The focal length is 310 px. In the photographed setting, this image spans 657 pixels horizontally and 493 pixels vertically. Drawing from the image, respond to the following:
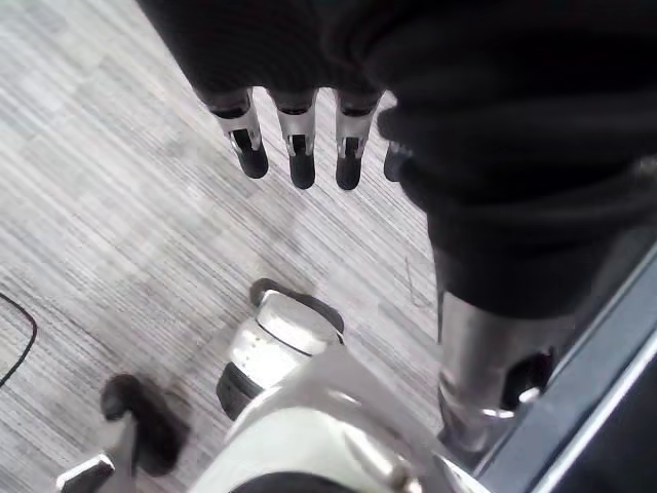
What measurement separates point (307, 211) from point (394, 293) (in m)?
0.227

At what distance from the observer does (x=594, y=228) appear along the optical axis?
62mm

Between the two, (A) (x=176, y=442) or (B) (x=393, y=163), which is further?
(A) (x=176, y=442)

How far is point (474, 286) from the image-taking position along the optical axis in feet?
0.266

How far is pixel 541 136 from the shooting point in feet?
0.174

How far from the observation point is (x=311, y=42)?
7.1cm

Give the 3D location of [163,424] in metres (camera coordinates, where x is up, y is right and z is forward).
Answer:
(-0.295, -0.303, 0.545)

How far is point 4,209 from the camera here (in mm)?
513

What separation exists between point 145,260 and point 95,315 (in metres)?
0.124

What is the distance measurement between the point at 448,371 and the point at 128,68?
0.683m

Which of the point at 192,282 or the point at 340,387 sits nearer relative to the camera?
the point at 340,387

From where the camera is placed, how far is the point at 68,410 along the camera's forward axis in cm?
52.7

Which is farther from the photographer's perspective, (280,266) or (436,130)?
(280,266)

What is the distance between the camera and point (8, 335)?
516 millimetres

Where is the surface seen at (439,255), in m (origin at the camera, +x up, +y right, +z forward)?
(0.000, 0.028, 0.084)

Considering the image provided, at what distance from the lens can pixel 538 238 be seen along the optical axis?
6.6cm

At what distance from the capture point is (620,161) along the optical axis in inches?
2.13

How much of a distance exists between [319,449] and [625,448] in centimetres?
64.4

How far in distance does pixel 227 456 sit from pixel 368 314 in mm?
442

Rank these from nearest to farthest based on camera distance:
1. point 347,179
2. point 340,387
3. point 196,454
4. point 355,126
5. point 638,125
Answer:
1. point 638,125
2. point 355,126
3. point 347,179
4. point 340,387
5. point 196,454

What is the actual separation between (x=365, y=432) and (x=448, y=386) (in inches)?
2.32

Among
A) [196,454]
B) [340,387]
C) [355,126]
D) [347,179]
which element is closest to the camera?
[355,126]

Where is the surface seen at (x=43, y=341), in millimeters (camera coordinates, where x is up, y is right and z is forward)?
(-144, -496, 523)
